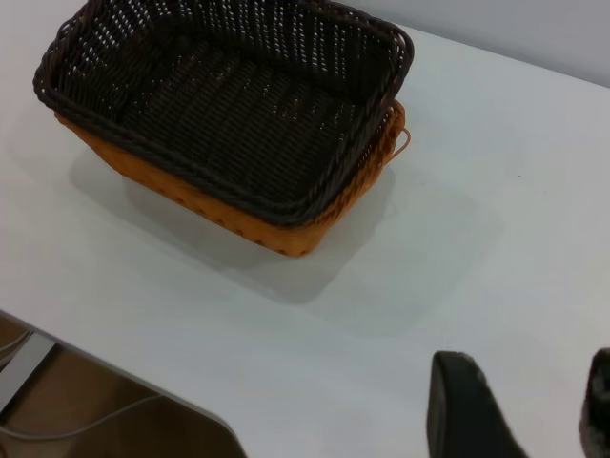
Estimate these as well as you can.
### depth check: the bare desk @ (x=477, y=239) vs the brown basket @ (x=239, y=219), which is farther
bare desk

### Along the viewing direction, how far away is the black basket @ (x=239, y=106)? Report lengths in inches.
23.3

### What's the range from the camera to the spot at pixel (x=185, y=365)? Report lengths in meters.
0.495

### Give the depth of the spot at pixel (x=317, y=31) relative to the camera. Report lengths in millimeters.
529

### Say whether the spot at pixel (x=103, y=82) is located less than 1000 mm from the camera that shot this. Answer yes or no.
Yes

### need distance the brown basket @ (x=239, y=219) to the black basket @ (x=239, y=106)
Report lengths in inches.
5.9

